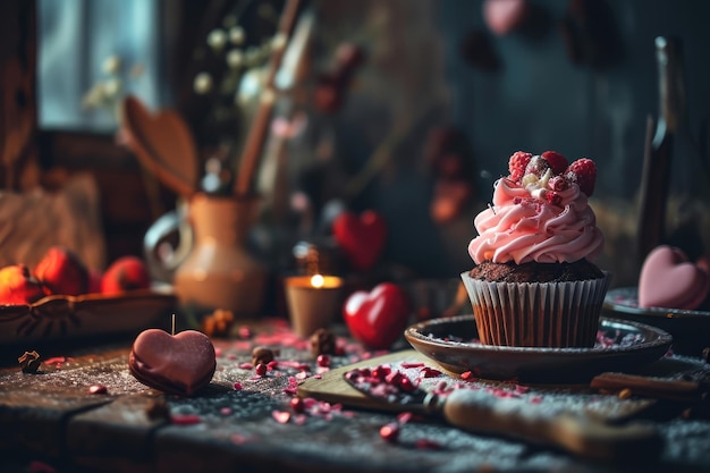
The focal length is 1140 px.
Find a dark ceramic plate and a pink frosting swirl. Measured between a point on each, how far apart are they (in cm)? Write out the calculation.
Dark ceramic plate: pixel (537, 361), depth ~ 57.3 cm
Pink frosting swirl: pixel (535, 227), depth ~ 62.6 cm
Difference in the image plane ~ 6.8 cm
Depth difference = 62.6 - 57.3 = 5.3 cm
Straight-line distance = sqrt(difference in the image plane**2 + depth difference**2) = sqrt(6.8**2 + 5.3**2) = 8.6 cm
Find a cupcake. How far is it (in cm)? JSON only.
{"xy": [539, 255], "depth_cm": 62.3}
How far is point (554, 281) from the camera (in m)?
0.618
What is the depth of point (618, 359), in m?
0.578
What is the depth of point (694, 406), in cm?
55.7
